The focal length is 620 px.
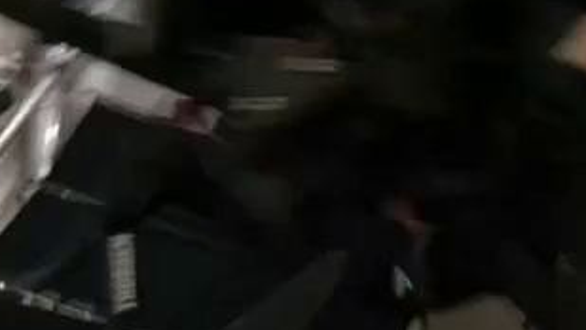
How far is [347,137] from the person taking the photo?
0.634 feet

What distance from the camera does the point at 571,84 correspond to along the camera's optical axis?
0.534 feet

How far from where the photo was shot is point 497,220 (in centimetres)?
17.3

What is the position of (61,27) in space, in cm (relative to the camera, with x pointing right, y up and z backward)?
(-19.7, 11.9, -57.7)

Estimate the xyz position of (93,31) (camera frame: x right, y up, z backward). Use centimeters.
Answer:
(-17.0, 11.7, -57.6)

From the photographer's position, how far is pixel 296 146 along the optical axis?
193 mm

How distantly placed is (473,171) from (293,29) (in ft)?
0.270

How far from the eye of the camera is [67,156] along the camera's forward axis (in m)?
2.513

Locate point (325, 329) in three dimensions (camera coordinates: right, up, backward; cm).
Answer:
(0.4, -2.1, -8.1)

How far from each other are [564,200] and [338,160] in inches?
2.79

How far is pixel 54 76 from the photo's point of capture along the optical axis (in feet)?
13.057

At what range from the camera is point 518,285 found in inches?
6.86

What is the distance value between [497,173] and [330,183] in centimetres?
5.6

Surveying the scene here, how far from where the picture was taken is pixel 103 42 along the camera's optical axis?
580mm

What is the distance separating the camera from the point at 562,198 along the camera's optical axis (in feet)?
0.551
